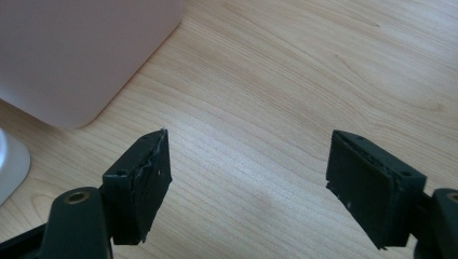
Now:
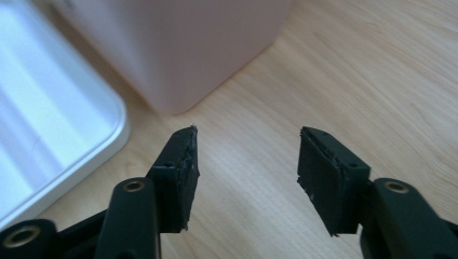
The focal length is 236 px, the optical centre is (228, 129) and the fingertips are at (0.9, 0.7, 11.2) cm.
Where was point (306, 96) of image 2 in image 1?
[224, 73]
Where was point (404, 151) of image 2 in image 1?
[335, 105]
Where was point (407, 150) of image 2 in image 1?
[338, 103]
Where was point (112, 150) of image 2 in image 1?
[7, 186]
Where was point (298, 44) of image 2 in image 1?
[208, 20]
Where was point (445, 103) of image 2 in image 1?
[367, 47]
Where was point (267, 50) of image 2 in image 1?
[174, 33]
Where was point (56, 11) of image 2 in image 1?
out of view
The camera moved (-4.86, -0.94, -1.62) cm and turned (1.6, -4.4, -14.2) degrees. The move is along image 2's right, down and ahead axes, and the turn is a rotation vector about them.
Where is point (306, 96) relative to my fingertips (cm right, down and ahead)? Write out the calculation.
Match in image 1: (224, 73)
Lens distortion: small
Corrected for the turn = (224, 73) rotated by (-1.6, 4.4, 14.2) degrees = (255, 83)
Shift in x = 255 - 306 = -51 px
Pixels from centre = 255 - 228 = 27 px
Depth = (focal length · move right - pixels from centre · move ahead) / shift = (236 · (-4.86) - 27 · (-1.62)) / (-51) = (-1146.96 - (-43.74)) / (-51) = -1103.22 / (-51) = 21.6 cm
Right of the camera = (x - centre x) · depth / focal length = (306 - 228) · 21.6 / 236 = 7.1 cm
Down from the camera = (y - centre y) · depth / focal length = (96 - 129) · 21.6 / 236 = -3.0 cm
Offset = (right, down, depth) - fingertips = (7.1, -3.0, 21.6) - (0.9, 0.7, 11.2) = (6.2, -3.7, 10.4) cm
Is that point where the fingertips would close? no
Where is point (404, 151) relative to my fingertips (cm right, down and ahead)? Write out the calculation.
Match in image 1: (335, 105)
Lens distortion: small
Corrected for the turn = (335, 105) rotated by (-1.6, 4.4, 14.2) degrees = (359, 141)
Shift in x = 359 - 404 = -45 px
Pixels from centre = 359 - 228 = 131 px
Depth = (focal length · move right - pixels from centre · move ahead) / shift = (236 · (-4.86) - 131 · (-1.62)) / (-45) = (-1146.96 - (-212.22)) / (-45) = -934.74 / (-45) = 20.8 cm
Right of the camera ≈ 15.7 cm
Down from the camera ≈ 2.0 cm
Offset = (right, down, depth) - fingertips = (15.7, 2.0, 20.8) - (0.9, 0.7, 11.2) = (14.8, 1.3, 9.6) cm
Is that point where the fingertips would close? no
